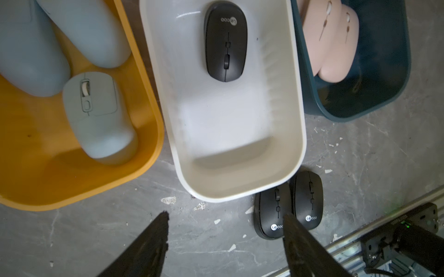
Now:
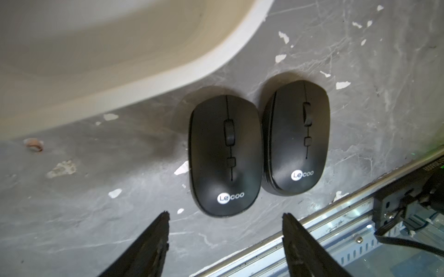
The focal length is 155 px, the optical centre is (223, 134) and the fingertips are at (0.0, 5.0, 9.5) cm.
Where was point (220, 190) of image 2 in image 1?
[272, 222]
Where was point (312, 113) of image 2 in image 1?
[313, 187]
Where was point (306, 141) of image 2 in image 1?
[312, 201]
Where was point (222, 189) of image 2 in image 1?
[273, 222]
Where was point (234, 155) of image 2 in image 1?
[279, 205]
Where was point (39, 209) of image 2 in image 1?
[184, 227]
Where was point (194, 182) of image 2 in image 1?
[261, 217]
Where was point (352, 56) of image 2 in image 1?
[331, 158]
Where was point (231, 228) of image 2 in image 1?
[270, 252]
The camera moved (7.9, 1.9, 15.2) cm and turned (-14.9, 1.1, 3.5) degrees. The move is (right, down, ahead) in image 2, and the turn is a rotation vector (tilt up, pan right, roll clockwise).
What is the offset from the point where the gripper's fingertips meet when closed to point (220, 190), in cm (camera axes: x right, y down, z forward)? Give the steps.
In image 1: (272, 222)
Lens distortion: small
Without the rotation = (272, 222) rotated by (14.9, -1.1, -3.5) degrees = (268, 172)
Shift in x = 268 - 220 = 48 px
Pixels from centre = 268 - 223 = 45 px
Depth = (focal length * move right - pixels from centre * move ahead) / shift = (155 * 7.9 - 45 * 15.2) / 48 = (1224.5 - 684) / 48 = 540.5 / 48 = 11.3 cm
Right of the camera: about -0.2 cm
Down from the camera: about 3.8 cm
From the fingertips = (right, down, depth) - fingertips = (-0.2, 3.8, 11.3) - (0.0, 5.0, 9.5) = (-0.2, -1.2, 1.8) cm
Would closing now pinch that exact spot? no
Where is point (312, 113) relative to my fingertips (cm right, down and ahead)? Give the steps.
In image 1: (313, 187)
Lens distortion: small, but non-square pixels can throw off triangulation
Depth: about 12.2 cm
Right of the camera: about 7.0 cm
Down from the camera: about -1.5 cm
From the fingertips = (right, down, depth) - fingertips = (7.0, -1.5, 12.2) - (0.0, 5.0, 9.5) = (7.0, -6.5, 2.7) cm
Would closing now pinch that exact spot? no
